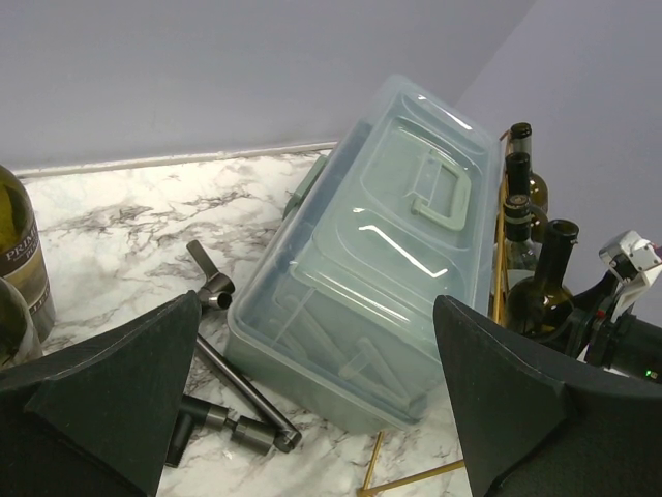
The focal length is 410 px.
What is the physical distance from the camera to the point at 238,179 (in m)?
0.618

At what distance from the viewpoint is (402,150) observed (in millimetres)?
451

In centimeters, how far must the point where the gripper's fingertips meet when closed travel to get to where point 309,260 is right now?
16.1

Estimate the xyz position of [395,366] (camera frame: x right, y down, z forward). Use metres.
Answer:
(0.052, 0.096, 0.345)

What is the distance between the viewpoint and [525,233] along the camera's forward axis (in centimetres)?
47.7

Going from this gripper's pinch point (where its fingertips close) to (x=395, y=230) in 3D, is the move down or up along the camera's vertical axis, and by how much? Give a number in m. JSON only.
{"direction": "up", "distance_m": 0.040}

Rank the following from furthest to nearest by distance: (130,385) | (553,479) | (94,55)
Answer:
1. (94,55)
2. (130,385)
3. (553,479)

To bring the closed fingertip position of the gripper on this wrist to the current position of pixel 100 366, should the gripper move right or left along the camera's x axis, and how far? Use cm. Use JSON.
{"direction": "left", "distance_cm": 4.3}

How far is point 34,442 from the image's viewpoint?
6.8 centimetres

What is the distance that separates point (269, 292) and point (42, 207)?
0.325 metres

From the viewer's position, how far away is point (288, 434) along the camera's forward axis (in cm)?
41.1

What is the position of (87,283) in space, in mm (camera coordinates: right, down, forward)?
(-269, 32, 437)

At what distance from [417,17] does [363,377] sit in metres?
0.569

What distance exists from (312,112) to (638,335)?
0.550m

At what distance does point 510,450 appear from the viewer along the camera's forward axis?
0.284 ft

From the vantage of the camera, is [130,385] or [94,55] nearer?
[130,385]

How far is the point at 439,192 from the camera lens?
0.431m

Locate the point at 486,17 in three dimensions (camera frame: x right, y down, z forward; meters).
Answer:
(0.277, -0.430, 0.730)

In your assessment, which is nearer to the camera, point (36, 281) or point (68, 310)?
point (36, 281)

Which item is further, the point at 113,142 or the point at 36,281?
the point at 113,142

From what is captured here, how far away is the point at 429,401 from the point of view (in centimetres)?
36.9

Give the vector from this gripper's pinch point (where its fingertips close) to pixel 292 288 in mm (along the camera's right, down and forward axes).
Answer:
(-26, 8, 168)

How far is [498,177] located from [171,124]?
44.2 cm

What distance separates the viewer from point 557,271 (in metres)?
0.411

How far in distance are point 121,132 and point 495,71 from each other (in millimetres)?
733

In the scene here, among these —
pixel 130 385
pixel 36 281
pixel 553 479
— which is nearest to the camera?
pixel 553 479

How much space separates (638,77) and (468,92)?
0.321 meters
